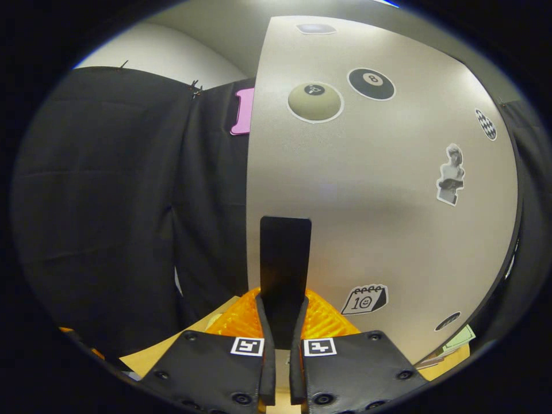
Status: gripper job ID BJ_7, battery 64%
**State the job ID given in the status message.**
BJ_7

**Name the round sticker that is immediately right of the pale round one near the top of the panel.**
a black 8-ball sticker

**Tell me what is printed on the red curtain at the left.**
The curtain at the left is black, not red, and it looks plain.

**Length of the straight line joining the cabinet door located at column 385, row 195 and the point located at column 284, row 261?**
Just about 9.1 centimeters.

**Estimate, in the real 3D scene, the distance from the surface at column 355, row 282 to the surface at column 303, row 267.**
Approximately 6.5 centimeters.

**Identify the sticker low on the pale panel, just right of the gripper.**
a calendar page sticker

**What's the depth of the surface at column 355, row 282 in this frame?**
13.1 centimeters.

